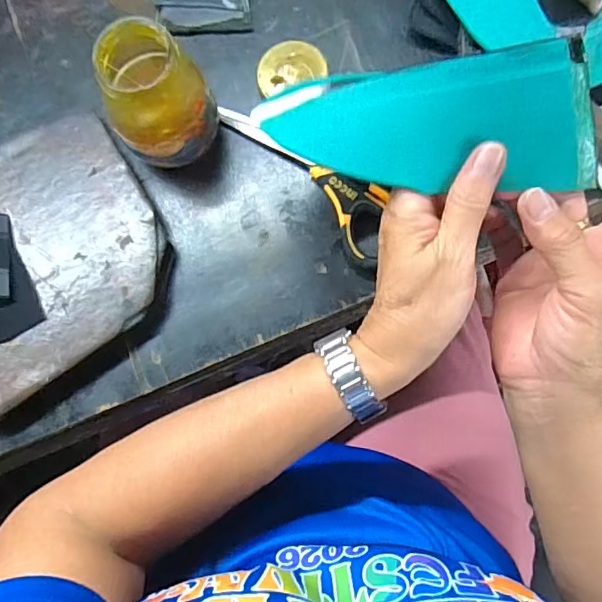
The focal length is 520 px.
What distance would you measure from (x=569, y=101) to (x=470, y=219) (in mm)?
77

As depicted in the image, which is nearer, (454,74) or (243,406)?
(454,74)

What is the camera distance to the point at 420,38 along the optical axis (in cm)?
41.6

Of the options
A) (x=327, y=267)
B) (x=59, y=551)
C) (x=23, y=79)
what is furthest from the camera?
(x=23, y=79)

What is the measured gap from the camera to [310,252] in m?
0.391

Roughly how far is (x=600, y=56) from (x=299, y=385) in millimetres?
316

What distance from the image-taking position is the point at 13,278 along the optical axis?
0.374 metres

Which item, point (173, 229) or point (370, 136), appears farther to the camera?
point (173, 229)

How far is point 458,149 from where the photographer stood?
0.869 feet

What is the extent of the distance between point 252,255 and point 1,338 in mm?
185

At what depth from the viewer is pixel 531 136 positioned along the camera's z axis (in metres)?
0.270

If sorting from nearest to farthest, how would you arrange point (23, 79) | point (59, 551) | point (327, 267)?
1. point (59, 551)
2. point (327, 267)
3. point (23, 79)

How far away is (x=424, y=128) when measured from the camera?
0.850 ft

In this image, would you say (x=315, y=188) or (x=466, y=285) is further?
(x=315, y=188)

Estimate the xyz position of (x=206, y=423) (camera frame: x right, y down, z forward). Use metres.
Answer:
(-0.052, 0.069, 0.286)

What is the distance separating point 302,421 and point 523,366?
125 millimetres

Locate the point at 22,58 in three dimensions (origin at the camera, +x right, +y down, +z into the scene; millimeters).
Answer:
(-218, -188, 435)

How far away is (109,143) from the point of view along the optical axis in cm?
39.7

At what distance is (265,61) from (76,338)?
0.816ft

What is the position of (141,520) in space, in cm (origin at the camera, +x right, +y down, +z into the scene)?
(-8.4, 11.6, 26.6)

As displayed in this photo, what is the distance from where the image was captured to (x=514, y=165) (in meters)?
0.277

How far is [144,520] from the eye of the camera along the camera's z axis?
26.6 cm

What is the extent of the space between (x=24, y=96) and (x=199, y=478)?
0.338m
